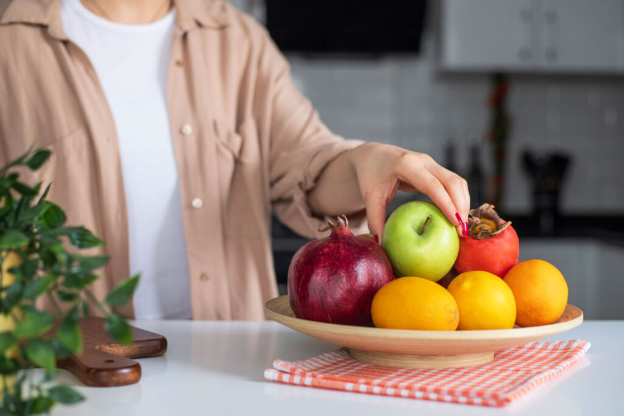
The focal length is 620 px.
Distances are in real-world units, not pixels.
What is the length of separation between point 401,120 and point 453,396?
2.72 m

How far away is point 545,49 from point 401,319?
2678mm

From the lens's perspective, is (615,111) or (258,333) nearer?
(258,333)

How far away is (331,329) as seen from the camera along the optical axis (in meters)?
0.61

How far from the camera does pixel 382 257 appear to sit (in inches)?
26.9

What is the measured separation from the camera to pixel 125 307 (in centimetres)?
118

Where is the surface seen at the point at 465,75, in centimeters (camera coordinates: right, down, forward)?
(78, -68, 317)

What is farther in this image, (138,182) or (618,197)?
(618,197)

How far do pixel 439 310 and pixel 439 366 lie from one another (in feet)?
0.27

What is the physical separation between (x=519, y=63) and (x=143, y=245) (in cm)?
227

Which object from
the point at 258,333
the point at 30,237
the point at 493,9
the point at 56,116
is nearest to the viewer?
the point at 30,237

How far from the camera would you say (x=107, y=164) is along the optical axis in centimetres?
119

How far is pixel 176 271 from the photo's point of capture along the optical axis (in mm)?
1261

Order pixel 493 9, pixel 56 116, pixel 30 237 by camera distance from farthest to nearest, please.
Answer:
pixel 493 9 > pixel 56 116 > pixel 30 237

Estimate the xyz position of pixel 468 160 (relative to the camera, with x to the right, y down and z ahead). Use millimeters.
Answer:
(808, -245, 3193)

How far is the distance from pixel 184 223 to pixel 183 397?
0.67 m

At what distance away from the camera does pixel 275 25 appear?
290cm

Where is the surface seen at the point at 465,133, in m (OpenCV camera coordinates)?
(0.79, -0.38, 3.21)

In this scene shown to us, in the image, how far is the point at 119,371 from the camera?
0.62m

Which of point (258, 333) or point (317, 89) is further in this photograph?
point (317, 89)

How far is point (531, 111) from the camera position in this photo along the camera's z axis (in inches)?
127

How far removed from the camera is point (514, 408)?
550 mm

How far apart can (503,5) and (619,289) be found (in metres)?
1.39
